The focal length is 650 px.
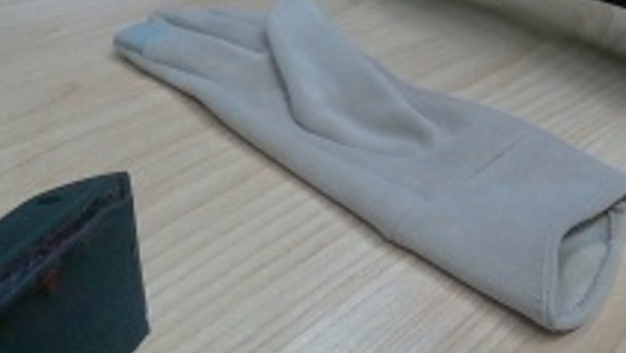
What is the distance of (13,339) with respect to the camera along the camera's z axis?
67 mm

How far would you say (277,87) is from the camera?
276 millimetres

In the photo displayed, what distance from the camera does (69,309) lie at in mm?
76

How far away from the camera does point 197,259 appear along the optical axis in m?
0.197

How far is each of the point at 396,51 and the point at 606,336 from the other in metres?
0.199

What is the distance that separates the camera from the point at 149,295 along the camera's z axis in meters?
0.183

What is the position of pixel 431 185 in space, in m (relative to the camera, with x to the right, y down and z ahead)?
(0.043, 0.003, 0.231)

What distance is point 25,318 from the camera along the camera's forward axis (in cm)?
6.9

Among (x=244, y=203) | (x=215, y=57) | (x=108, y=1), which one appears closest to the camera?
(x=244, y=203)

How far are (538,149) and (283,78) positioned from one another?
0.110 m

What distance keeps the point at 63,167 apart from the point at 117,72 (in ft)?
0.258

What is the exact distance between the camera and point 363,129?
25.5 cm

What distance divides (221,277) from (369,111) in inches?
3.91

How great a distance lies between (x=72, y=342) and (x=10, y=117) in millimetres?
211

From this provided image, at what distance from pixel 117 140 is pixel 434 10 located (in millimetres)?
216

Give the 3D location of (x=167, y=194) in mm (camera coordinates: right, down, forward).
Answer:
(-48, 6, 224)

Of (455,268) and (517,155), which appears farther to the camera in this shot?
(517,155)

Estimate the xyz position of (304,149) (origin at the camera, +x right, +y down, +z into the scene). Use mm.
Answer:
(-3, -10, 241)

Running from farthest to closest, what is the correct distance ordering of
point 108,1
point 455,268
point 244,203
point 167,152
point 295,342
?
point 108,1 > point 167,152 > point 244,203 > point 455,268 > point 295,342

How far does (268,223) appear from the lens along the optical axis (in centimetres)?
21.1

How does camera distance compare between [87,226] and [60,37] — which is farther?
[60,37]

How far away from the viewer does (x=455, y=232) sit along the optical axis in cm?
20.9
